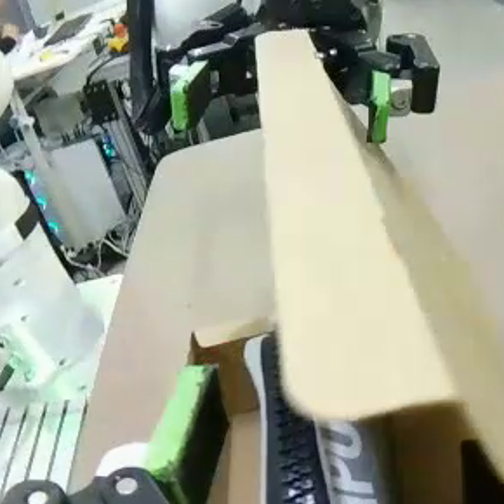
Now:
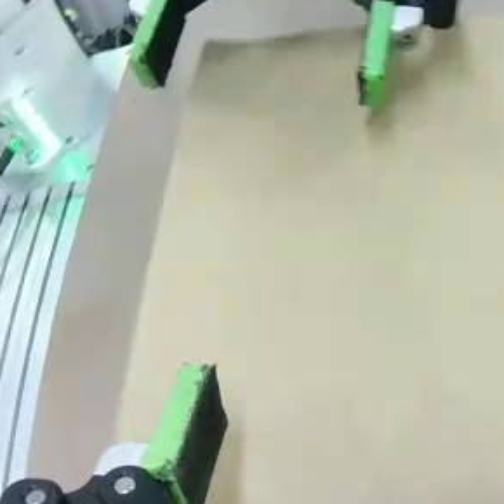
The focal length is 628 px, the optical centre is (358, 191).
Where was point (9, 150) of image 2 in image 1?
[9, 367]
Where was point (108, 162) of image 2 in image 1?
[103, 388]
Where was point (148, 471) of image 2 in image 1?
on the gripper
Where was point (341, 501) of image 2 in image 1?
out of view
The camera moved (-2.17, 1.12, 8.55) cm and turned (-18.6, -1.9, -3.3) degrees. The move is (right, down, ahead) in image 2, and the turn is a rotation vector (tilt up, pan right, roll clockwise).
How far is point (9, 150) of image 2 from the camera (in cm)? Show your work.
Match in image 1: (9, 367)
Lens distortion: too large to triangulate
Estimated depth ≈ 61.2 cm
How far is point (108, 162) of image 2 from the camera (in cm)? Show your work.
Match in image 1: (103, 388)
Lens distortion: too large to triangulate
Estimated depth ≈ 42.1 cm
